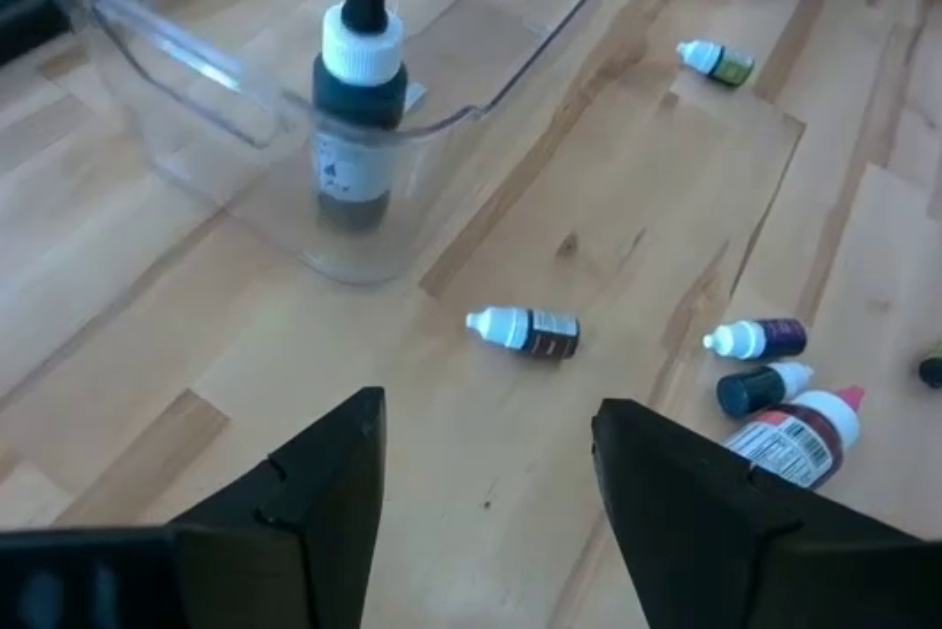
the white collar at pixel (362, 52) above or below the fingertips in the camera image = above
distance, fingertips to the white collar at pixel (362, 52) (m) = 0.14
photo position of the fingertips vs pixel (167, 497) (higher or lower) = higher
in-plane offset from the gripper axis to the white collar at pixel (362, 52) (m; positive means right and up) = [-0.04, 0.07]
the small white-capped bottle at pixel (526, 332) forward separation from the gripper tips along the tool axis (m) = 0.13
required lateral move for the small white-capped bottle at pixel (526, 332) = right
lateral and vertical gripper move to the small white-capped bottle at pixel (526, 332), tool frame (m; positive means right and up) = [0.02, -0.04]
